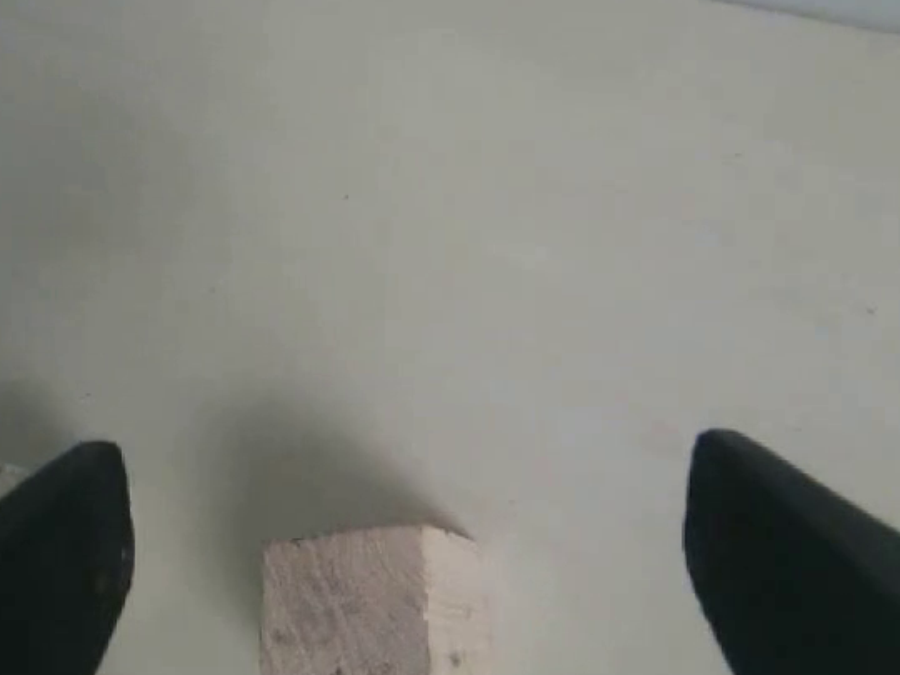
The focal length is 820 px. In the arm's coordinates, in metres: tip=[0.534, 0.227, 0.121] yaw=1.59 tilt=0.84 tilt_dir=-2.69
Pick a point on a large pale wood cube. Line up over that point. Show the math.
Large pale wood cube: pixel (377, 615)
Going straight down, the gripper lands at: (607, 557)
Gap right in the picture ≈ -0.052 m
Gap up in the picture ≈ -0.017 m
Picture right, in the arm's axes = (cos(yaw), sin(yaw)) = (cos(1.59), sin(1.59)) = (-0.019, 1.000)
Picture up, in the arm's axes = (-sin(yaw), cos(yaw)) = (-1.000, -0.019)
Move = gap right * picture right + gap up * picture up = -0.052 * (-0.019, 1.000) + (-0.017) * (-1.000, -0.019) = (0.018, -0.052) m
Target = tip + move = (0.534, 0.227) + (0.018, -0.052) = (0.552, 0.175) m
Length of the move = sqrt(0.018^2 + (-0.052)^2) = 0.055 m
Lined up before moving (within 0.02 m)? 0.055 >= 0.02, so no
